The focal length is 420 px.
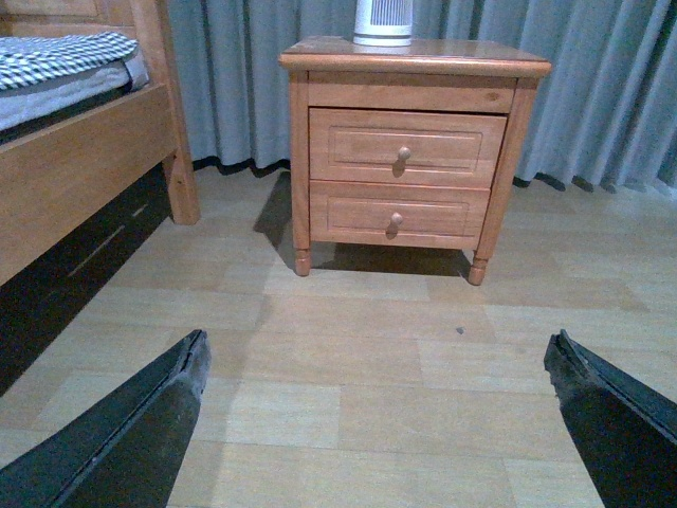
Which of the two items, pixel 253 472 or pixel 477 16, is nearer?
pixel 253 472

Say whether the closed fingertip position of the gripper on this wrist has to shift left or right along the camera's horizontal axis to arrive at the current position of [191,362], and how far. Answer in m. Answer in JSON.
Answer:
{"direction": "left", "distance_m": 0.040}

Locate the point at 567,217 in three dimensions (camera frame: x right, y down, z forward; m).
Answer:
(0.728, -0.135, 1.331)

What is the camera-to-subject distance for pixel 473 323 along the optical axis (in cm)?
88.6

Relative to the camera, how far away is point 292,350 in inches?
31.68

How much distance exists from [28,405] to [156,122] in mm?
598

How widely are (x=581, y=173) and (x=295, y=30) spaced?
1.04 meters

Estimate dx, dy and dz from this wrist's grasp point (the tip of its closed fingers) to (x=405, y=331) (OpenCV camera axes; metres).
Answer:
(0.129, 0.125, 0.760)

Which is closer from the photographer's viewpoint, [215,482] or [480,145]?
[215,482]

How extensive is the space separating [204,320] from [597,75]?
1284 mm

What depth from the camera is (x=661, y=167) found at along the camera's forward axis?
4.633 feet

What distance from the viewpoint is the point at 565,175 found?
142.1 centimetres

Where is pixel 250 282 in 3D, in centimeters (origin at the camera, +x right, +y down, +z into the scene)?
(-20.7, 5.2, 99.4)

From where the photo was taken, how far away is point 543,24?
1136mm

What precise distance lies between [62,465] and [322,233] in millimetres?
868

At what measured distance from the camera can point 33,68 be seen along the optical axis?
62.9 centimetres

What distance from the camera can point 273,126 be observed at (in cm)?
132.1

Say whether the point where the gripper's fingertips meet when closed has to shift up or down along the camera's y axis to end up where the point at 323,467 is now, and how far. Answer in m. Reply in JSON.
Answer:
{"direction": "down", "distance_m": 0.275}

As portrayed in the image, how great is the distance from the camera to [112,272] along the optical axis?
3.258 feet

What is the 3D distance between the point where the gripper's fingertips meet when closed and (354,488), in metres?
0.56

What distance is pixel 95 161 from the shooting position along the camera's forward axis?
725mm

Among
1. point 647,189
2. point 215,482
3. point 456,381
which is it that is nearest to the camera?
point 215,482

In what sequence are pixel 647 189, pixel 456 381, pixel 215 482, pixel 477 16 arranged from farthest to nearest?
1. pixel 647 189
2. pixel 477 16
3. pixel 456 381
4. pixel 215 482

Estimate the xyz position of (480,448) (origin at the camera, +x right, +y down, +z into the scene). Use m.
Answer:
(0.214, 0.282, 0.628)

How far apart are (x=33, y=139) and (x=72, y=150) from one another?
0.248 ft

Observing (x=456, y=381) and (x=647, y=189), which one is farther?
(x=647, y=189)

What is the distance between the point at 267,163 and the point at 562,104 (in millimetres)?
944
